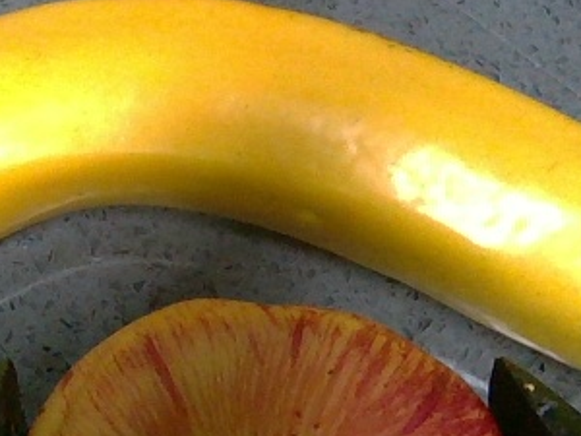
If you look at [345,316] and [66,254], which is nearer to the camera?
[345,316]

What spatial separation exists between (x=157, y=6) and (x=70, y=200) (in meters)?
0.039

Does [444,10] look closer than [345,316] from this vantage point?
No

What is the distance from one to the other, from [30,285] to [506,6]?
127 mm

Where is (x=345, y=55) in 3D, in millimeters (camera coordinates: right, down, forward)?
(9, -28, 136)

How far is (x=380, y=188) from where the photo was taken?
133mm

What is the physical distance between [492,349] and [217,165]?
0.221 ft

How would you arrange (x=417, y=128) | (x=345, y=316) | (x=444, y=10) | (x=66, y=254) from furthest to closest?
1. (x=444, y=10)
2. (x=66, y=254)
3. (x=417, y=128)
4. (x=345, y=316)

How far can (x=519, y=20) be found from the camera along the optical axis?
18.9 centimetres

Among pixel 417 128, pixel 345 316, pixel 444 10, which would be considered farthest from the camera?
pixel 444 10

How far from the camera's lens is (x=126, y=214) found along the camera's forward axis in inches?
6.39

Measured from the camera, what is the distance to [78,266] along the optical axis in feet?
0.516

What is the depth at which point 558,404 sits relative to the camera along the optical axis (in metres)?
0.090

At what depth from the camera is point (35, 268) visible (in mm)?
156

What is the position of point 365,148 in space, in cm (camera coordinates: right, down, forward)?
(1.2, -1.2, 13.2)

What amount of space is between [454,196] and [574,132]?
2.4 centimetres

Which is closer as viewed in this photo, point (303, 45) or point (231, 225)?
point (303, 45)

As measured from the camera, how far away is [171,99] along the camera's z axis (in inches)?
5.18

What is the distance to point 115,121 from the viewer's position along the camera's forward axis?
0.132m

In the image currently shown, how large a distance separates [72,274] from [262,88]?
5.8 centimetres

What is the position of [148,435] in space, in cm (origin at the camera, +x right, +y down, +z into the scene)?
(-1.5, 2.3, 7.9)

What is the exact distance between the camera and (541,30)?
0.188 m
